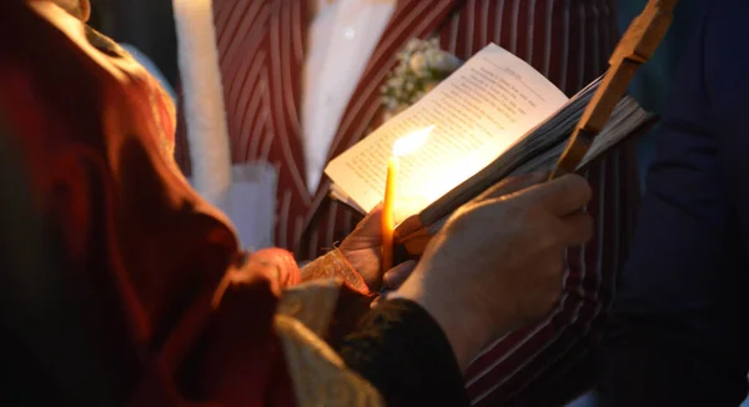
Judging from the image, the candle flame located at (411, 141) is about 3.7cm long.
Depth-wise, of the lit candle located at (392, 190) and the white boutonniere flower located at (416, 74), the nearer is the lit candle.
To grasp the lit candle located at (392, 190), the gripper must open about 0.9cm.
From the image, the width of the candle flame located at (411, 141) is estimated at 1.3cm.
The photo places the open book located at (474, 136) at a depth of 82.5cm.
